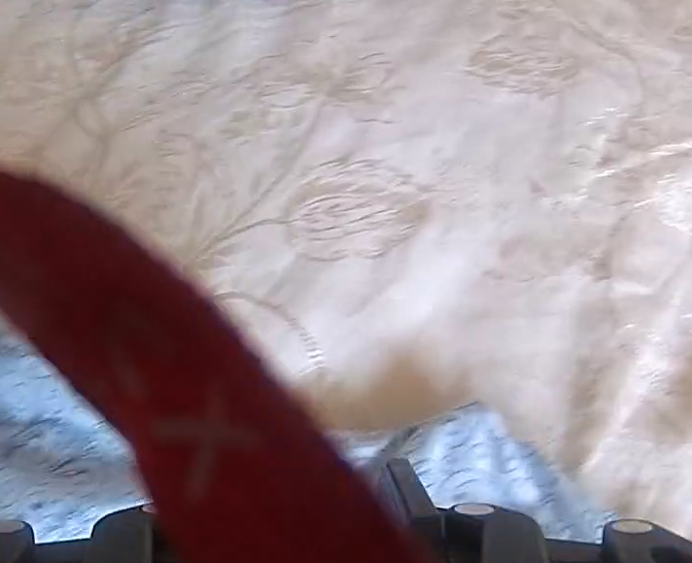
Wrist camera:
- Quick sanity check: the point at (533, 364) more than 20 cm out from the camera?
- yes
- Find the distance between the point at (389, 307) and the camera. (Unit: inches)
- about 10.6 in
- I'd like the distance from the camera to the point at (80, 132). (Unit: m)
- about 0.330 m
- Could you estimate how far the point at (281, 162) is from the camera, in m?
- about 0.310 m
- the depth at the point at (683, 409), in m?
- about 0.242 m
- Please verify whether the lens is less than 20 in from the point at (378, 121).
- yes
